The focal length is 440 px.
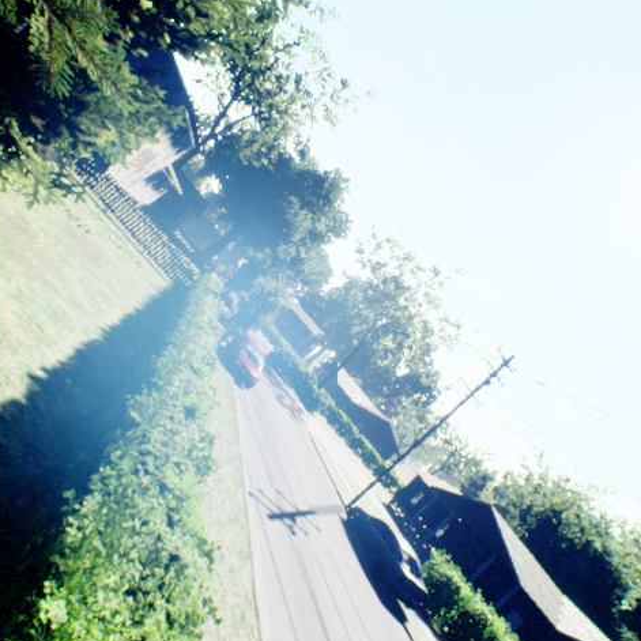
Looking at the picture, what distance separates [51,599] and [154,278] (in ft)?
72.6

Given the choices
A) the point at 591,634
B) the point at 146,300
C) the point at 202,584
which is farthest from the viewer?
the point at 591,634

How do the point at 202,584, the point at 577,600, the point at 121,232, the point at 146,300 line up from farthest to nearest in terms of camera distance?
1. the point at 577,600
2. the point at 121,232
3. the point at 146,300
4. the point at 202,584

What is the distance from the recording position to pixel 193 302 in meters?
15.3

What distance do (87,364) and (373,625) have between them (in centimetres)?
1077

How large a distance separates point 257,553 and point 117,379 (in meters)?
4.85

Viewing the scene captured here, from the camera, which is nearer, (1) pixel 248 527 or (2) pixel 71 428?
(2) pixel 71 428

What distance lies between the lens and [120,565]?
2.84 m

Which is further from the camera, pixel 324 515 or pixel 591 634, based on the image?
pixel 591 634

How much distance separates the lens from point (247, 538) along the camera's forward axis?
9324 mm

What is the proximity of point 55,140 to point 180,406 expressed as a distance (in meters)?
9.82

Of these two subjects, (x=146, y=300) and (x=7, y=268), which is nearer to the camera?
(x=7, y=268)

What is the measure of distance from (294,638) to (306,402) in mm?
38690

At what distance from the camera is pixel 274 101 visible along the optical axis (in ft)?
160

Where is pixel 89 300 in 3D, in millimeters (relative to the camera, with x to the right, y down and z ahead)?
(-6256, -571, 11671)

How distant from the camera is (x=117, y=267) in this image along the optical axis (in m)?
17.3

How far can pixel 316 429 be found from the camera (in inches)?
1520

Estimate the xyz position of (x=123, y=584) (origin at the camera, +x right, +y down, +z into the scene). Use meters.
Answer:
(-1.23, 1.63, 2.77)

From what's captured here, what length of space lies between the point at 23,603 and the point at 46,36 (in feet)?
10.5

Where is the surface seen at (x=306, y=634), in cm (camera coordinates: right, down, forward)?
(-28, 615, 884)

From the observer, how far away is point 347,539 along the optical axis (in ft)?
59.3

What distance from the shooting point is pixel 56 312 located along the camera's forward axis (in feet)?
30.6

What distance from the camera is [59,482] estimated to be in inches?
161
